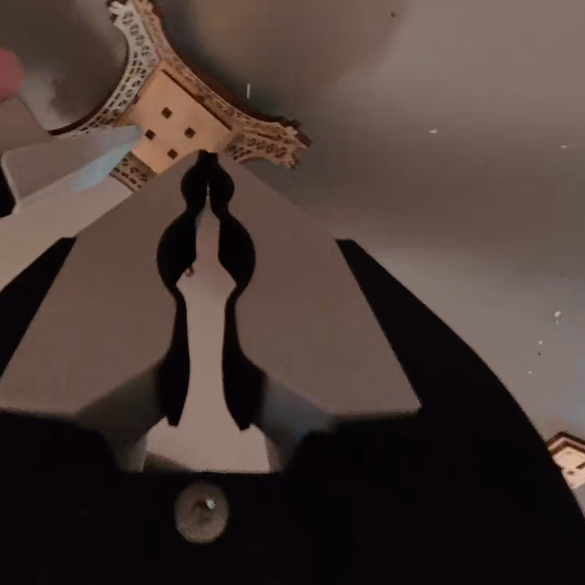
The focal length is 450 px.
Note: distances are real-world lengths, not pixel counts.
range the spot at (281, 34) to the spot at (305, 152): 0.043 meters.
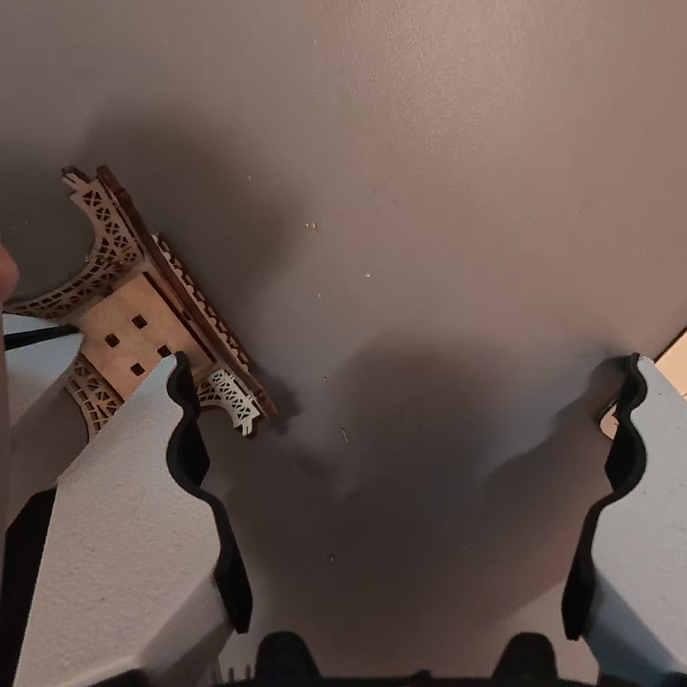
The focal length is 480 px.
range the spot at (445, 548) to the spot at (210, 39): 0.169 meters.
